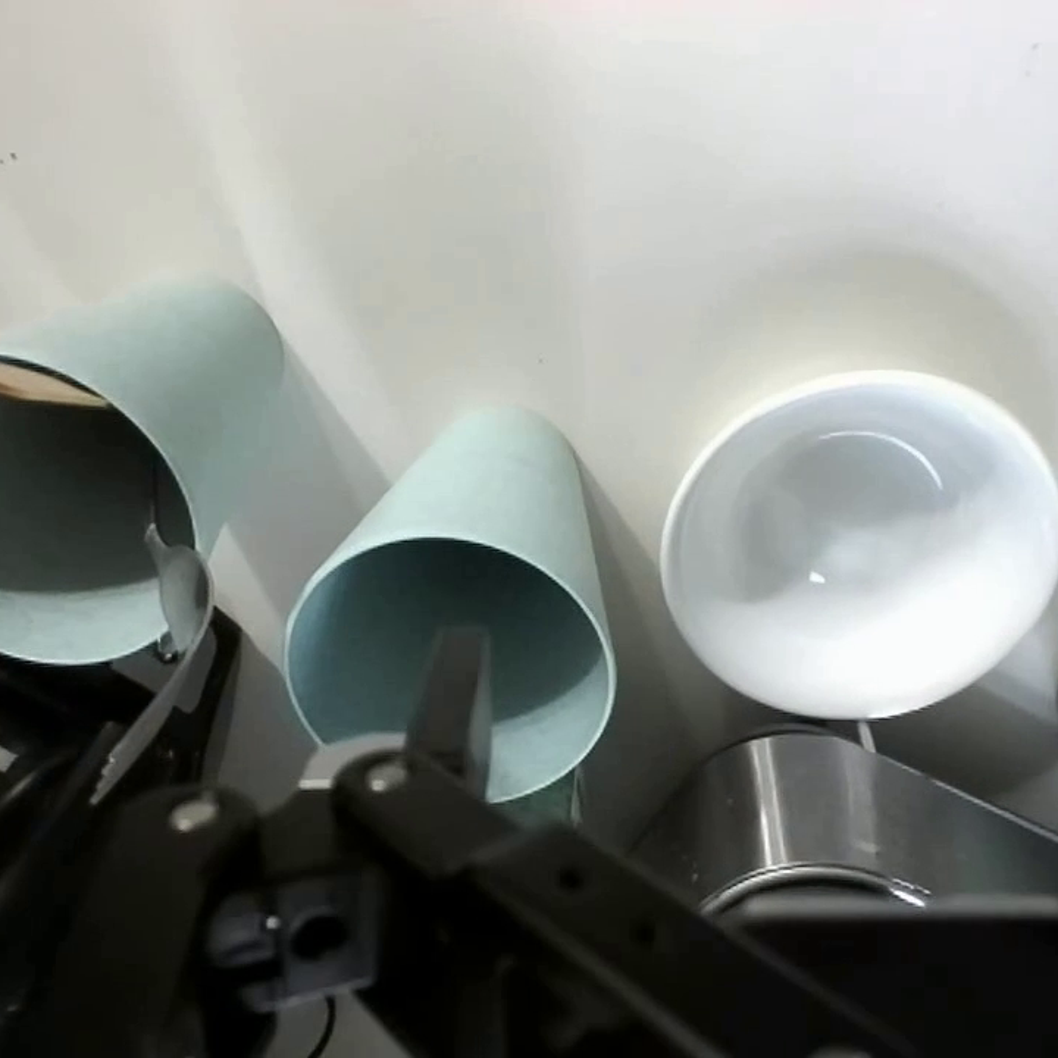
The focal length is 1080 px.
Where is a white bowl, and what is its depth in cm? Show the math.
Location: (864, 553)
Edge pixels: (681, 629), (1050, 465)
Apparent size = sqrt((1050 - 681)^2 + (629 - 465)^2) = 404 px
Real size: about 13.5 cm
Depth = focal length * real size / apparent size = 1080 * 13.5 / 404 = 36.1 cm
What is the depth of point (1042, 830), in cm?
40.2
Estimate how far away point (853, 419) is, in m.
0.366
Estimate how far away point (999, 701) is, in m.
0.433
